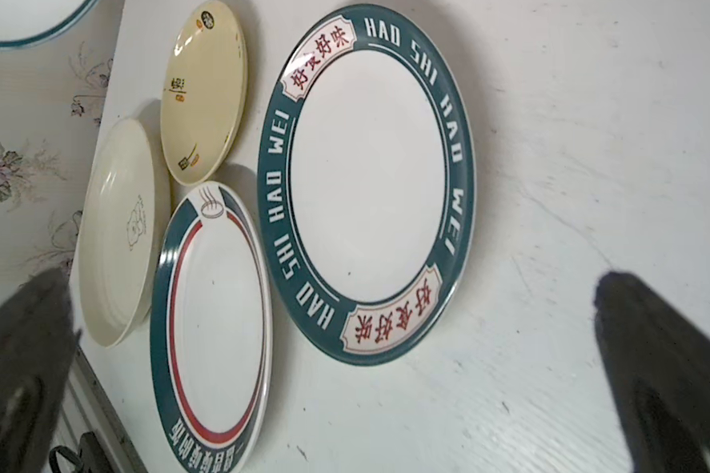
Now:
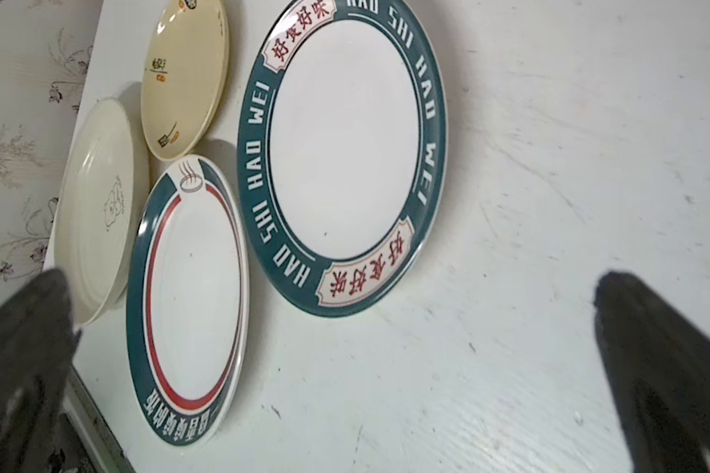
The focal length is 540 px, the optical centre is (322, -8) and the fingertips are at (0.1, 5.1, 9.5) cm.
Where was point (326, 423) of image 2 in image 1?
[353, 468]
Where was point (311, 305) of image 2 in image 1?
[336, 350]
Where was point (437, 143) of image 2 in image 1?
[464, 189]
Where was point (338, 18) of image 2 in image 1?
[359, 48]
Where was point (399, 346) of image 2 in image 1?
[427, 397]
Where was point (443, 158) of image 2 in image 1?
[472, 205]
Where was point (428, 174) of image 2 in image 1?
[456, 221]
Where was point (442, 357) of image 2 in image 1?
[473, 413]
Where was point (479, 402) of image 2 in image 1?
[513, 465]
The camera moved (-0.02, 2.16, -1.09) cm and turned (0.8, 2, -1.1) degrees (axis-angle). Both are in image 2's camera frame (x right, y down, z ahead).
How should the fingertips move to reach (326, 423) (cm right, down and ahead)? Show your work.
Match in image 1: (353, 468)
Lens distortion: small
With the camera's turn undone = (353, 468) rotated by (-0.8, -2, 1.1) degrees = (325, 481)
Disparity in y = 481 - 423 = 58 px
Pixels from centre = 481 - (-8) = 489 px
Depth = (focal length × move down - pixels from centre × move ahead) / disparity = (540 × 2.16 - 489 × (-1.09)) / 58 = (1166.4 - (-533.01)) / 58 = 1699.41 / 58 = 29.3 cm
Right of the camera ≈ 0.2 cm
Down from the camera ≈ 21.9 cm
Offset = (right, down, depth) - fingertips = (0.2, 21.9, 29.3) - (0.1, 5.1, 9.5) = (0.1, 16.8, 19.8) cm
Between the fingers? no
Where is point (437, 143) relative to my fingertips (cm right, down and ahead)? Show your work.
Match in image 1: (464, 189)
Lens distortion: small
With the camera's turn undone = (464, 189) rotated by (-0.8, -2, 1.1) degrees = (441, 198)
Disparity in y = 198 - 143 = 55 px
Pixels from centre = 198 - (-8) = 206 px
Depth = (focal length × move down - pixels from centre × move ahead) / disparity = (540 × 2.16 - 206 × (-1.09)) / 55 = (1166.4 - (-224.54)) / 55 = 1390.94 / 55 = 25.3 cm
Right of the camera ≈ 5.4 cm
Down from the camera ≈ 6.5 cm
Offset = (right, down, depth) - fingertips = (5.4, 6.5, 25.3) - (0.1, 5.1, 9.5) = (5.3, 1.4, 15.8) cm
Between the fingers? no
